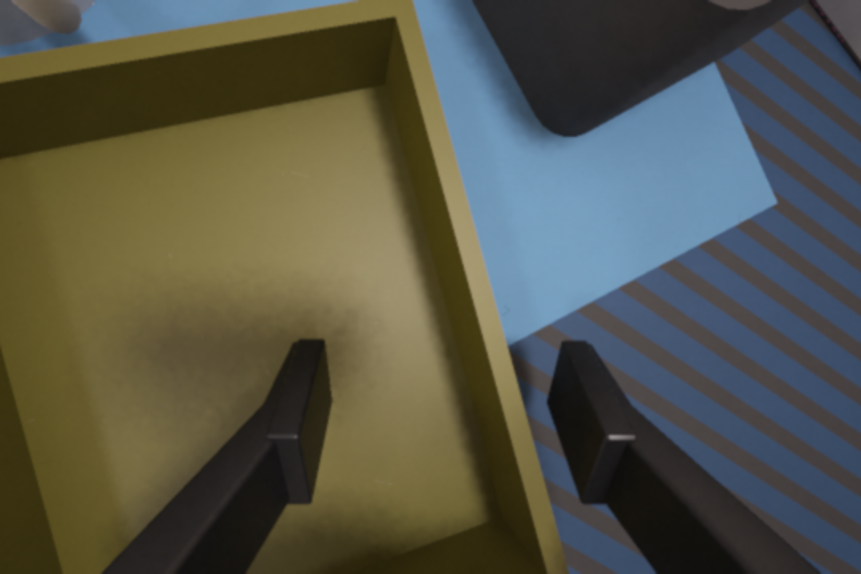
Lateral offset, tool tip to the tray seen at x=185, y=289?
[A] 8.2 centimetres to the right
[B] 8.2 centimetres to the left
[B] 8.2 centimetres to the left
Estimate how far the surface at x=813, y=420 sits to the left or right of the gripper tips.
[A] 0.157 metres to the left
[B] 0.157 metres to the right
[B] 0.157 metres to the right
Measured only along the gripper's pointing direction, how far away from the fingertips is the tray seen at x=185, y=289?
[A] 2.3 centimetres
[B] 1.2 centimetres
[A] 2.3 centimetres
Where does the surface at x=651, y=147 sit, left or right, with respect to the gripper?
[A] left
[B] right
[B] right
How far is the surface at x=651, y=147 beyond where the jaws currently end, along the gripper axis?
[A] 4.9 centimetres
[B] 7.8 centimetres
[B] 7.8 centimetres
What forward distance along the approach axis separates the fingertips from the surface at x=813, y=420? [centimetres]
2.4 centimetres
